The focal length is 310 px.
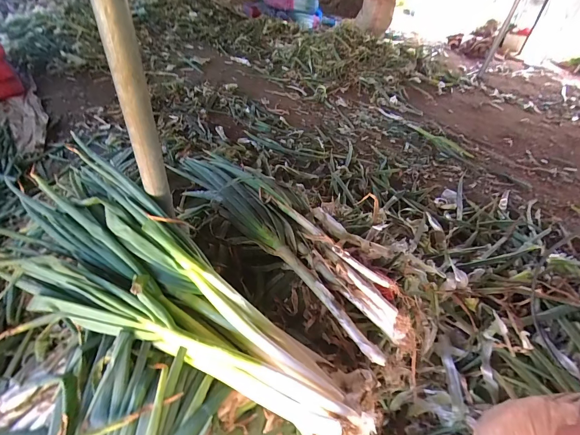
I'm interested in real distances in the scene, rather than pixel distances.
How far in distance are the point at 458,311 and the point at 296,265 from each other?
683 millimetres

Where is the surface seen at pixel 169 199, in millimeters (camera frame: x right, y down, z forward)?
(-308, -46, 799)

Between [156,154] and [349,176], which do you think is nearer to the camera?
[156,154]

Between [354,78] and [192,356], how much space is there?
1987 millimetres

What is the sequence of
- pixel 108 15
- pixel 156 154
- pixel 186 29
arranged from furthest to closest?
1. pixel 186 29
2. pixel 156 154
3. pixel 108 15

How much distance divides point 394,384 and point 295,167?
1176mm

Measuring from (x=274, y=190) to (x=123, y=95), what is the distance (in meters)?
0.55

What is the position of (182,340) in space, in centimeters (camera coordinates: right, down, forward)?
(-22.1, 25.3, 64.3)

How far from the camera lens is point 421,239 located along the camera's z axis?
137.7cm

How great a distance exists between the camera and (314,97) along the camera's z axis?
6.804ft

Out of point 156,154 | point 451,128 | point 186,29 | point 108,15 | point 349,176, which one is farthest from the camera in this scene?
point 186,29

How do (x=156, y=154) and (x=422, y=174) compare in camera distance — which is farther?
(x=422, y=174)

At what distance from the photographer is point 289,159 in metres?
1.78

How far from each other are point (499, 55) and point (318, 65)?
1.35 m

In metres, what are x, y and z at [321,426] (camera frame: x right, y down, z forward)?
(0.060, 0.395, 0.591)

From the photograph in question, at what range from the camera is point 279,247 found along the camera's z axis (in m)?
0.90

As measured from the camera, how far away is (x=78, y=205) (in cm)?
78.4

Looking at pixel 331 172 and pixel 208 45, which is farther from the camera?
pixel 208 45

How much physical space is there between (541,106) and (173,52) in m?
2.57

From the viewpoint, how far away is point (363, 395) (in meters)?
0.68

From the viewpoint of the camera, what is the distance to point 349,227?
993 mm

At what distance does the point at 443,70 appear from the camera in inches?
86.07

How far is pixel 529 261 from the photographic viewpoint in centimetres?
126.5
